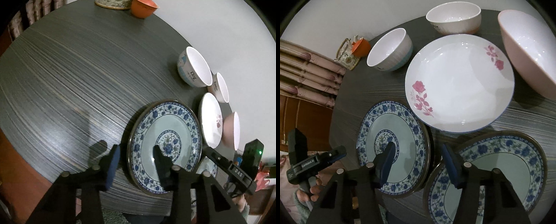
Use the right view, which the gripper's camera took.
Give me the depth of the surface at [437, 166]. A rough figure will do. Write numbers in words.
Five inches.

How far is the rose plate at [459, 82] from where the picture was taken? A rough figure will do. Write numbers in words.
Six inches.

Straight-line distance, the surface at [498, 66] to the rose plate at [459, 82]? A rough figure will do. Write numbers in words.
Three inches.

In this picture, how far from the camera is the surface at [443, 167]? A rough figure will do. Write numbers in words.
Five inches.

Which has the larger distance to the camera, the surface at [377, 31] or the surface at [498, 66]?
The surface at [377, 31].

